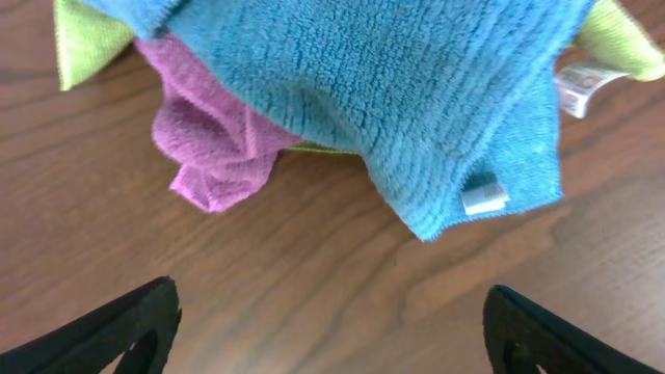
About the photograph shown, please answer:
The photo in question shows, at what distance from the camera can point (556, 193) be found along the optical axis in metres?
0.180

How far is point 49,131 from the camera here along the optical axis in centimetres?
21.6

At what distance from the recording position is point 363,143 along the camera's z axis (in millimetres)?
147

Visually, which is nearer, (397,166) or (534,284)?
(397,166)

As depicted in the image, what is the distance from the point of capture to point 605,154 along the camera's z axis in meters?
0.206

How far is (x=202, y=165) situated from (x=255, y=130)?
0.132 ft

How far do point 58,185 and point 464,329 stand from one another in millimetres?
263

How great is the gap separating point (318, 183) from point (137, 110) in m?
0.127

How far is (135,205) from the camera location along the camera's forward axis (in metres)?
0.207

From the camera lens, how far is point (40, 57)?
8.82 inches

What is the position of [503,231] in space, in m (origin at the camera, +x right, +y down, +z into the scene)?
(0.104, 0.027, 0.201)

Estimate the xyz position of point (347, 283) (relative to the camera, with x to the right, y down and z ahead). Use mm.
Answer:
(11, 57, 198)

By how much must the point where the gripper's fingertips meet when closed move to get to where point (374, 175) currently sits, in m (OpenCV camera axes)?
(0.021, -0.040, 0.064)

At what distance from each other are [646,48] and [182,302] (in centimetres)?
26.7

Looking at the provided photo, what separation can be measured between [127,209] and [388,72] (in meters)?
0.176

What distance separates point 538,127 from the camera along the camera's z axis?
0.167 meters

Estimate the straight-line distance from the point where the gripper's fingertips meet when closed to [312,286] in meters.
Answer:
0.107

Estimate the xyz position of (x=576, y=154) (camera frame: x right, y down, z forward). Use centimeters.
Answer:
(15.3, -1.9, 20.7)

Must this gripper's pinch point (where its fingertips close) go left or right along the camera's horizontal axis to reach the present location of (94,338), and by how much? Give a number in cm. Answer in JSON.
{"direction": "left", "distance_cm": 4.4}

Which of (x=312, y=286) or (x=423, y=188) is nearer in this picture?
(x=423, y=188)

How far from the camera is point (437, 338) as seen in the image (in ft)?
0.632

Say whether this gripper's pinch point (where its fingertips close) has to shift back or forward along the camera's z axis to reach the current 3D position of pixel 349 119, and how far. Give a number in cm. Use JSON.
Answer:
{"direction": "forward", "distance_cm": 4.7}

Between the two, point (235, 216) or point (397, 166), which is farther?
point (235, 216)

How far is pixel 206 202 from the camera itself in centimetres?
20.1

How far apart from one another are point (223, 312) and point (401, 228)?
0.116 meters
